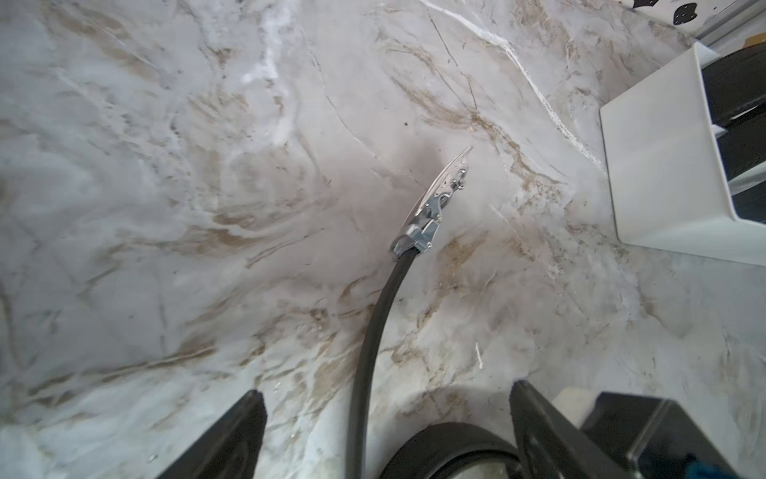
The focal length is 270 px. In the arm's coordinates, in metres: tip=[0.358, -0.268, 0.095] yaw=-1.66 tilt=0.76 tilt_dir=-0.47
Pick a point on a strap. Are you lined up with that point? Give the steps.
Strap: at (370, 332)
Going straight down, the gripper lands at: (336, 364)
Gap right in the image ≈ 0.020 m
Gap up in the image ≈ 0.018 m
Image right, in the arm's axes = (cos(yaw), sin(yaw)) = (cos(-1.66), sin(-1.66)) = (-0.089, -0.996)
Image up, in the arm's axes = (-sin(yaw), cos(yaw)) = (0.996, -0.089)
Move = gap right · image right + gap up · image up = 0.020 · (-0.089, -0.996) + 0.018 · (0.996, -0.089) = (0.016, -0.022) m
New position = tip + move = (0.358, -0.268) + (0.016, -0.022) = (0.374, -0.290) m
Distance to move = √(0.016² + (-0.022)²) = 0.027 m
Lined up (within 0.02 m)? 0.027 ≥ 0.02, so no
